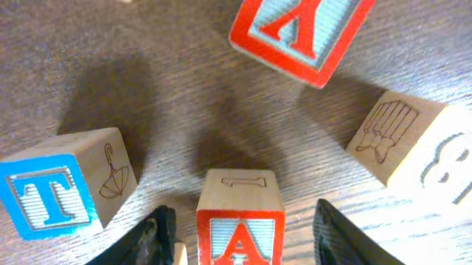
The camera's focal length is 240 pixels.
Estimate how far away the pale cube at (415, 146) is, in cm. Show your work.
Physical span ≈ 2.9 cm
Endpoints: (406, 189), (426, 100)
Span in pixels = √((426 - 406)² + (189 - 100)²) = 91 px
Distance = focal length · physical span / span in pixels = 240 · 2.9 / 91 = 7.6 cm
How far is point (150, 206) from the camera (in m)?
0.115
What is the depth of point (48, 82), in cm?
9.9
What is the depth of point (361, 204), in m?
0.113
